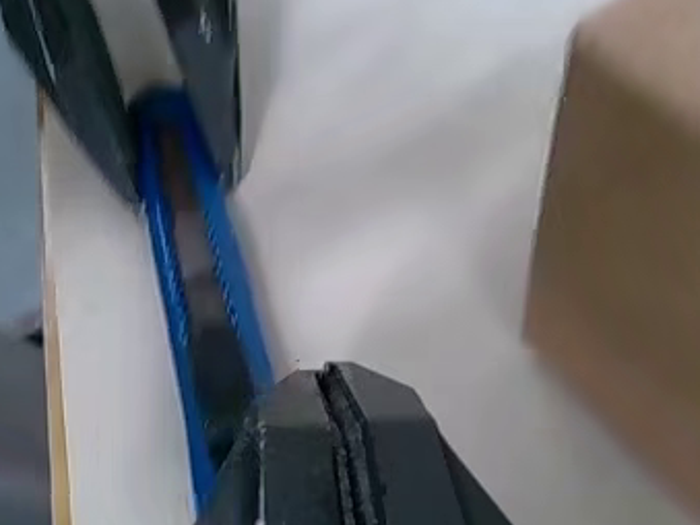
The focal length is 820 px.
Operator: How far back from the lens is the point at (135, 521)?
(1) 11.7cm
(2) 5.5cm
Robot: 1
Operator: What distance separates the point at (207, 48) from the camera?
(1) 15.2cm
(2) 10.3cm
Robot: 1
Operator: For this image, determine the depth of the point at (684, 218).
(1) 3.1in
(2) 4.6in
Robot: 1
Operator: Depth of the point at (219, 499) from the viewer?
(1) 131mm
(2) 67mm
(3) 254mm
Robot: 2
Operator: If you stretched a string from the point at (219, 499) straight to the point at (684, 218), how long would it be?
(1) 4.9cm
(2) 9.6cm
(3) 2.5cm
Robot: 1
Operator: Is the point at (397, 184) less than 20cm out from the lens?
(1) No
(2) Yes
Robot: 2
